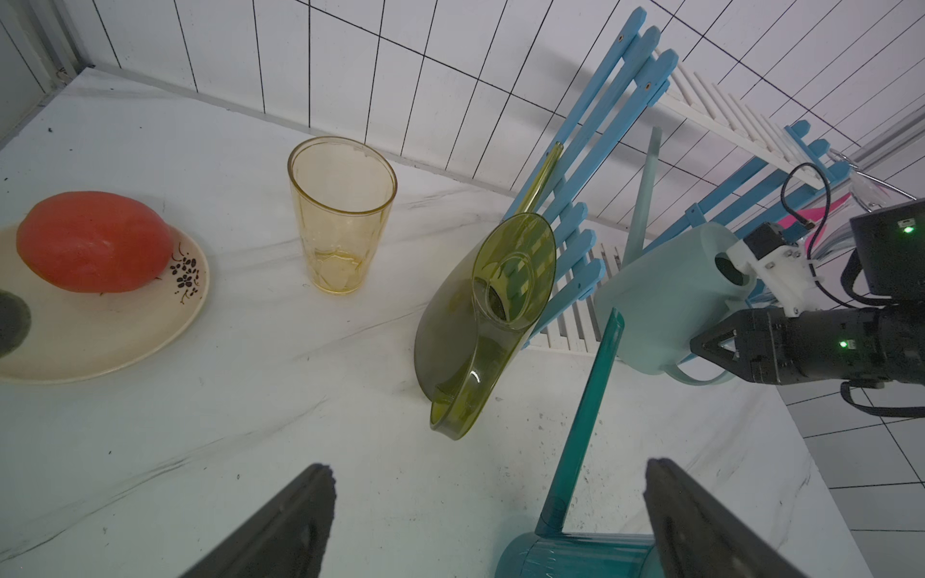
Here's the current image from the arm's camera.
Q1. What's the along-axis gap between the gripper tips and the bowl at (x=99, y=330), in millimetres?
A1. approx. 157 millimetres

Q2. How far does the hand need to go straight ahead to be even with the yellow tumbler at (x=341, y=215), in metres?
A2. approx. 0.184 metres

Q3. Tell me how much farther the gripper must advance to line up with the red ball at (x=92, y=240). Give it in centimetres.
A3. approx. 16.4 centimetres

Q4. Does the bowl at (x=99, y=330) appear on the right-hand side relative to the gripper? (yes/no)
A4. no

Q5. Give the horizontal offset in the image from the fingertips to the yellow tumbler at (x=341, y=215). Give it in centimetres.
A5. left 10.1 centimetres

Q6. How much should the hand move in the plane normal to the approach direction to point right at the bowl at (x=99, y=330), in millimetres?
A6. left 301 millimetres; down 57 millimetres

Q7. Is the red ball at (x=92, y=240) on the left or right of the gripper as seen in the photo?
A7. left

